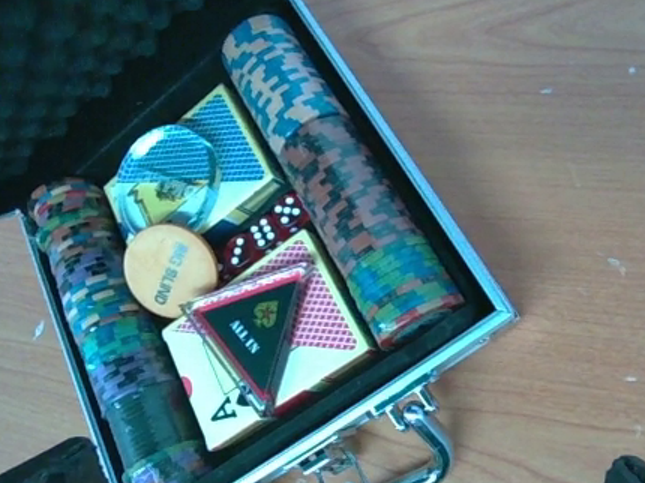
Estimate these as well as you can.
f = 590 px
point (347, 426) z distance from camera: 0.25 meters
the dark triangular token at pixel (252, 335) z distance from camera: 0.27 meters
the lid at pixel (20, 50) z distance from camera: 0.28 meters
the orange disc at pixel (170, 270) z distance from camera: 0.29 meters
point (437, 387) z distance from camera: 0.26 meters
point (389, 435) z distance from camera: 0.26 meters
